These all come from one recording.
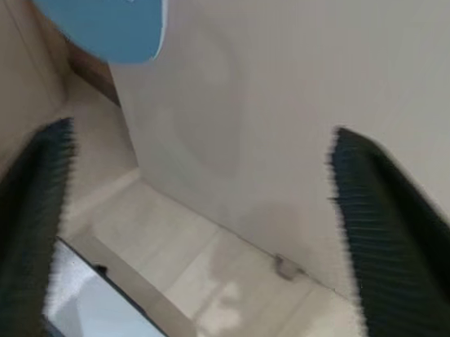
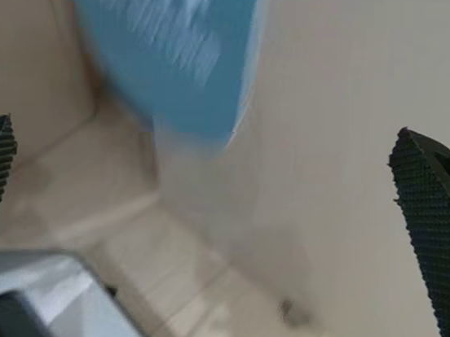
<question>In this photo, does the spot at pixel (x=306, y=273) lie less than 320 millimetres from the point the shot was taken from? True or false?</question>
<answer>false</answer>
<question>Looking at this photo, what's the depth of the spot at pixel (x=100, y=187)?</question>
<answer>about 1047 millimetres</answer>
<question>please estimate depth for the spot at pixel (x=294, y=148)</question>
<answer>about 580 millimetres</answer>
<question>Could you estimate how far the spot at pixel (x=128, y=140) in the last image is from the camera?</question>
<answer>about 1088 millimetres</answer>
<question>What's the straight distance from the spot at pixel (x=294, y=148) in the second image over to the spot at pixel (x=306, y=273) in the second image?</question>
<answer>about 266 millimetres</answer>
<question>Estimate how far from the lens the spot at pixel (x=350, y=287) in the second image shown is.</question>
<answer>about 710 millimetres</answer>
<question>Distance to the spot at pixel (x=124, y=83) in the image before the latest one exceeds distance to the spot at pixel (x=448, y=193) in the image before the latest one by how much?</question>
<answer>about 221 millimetres</answer>
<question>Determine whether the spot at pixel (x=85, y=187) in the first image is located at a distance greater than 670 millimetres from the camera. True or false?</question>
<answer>true</answer>
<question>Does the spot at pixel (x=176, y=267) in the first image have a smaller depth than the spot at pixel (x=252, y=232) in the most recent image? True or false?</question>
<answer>false</answer>
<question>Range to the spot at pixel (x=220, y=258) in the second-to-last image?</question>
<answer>about 934 millimetres</answer>
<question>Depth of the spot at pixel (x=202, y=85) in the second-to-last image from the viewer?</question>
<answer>about 619 millimetres</answer>
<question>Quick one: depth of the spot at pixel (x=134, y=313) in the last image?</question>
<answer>about 921 millimetres</answer>
